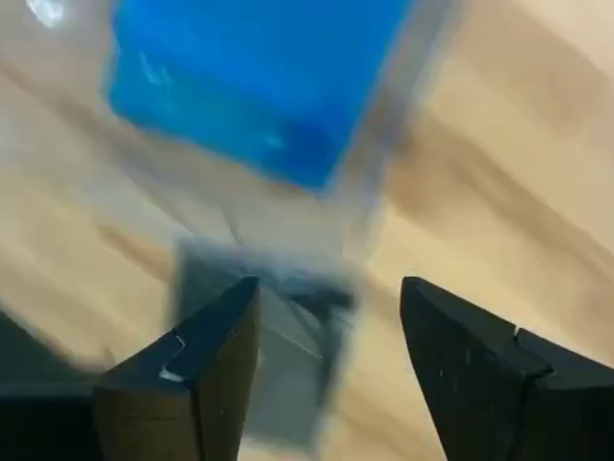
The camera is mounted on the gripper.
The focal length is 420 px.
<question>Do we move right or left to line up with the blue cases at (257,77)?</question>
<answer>left</answer>
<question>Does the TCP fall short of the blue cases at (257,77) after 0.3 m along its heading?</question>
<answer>no</answer>
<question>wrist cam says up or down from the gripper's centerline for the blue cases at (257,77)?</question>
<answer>up</answer>
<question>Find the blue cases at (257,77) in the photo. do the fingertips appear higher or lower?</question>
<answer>lower</answer>
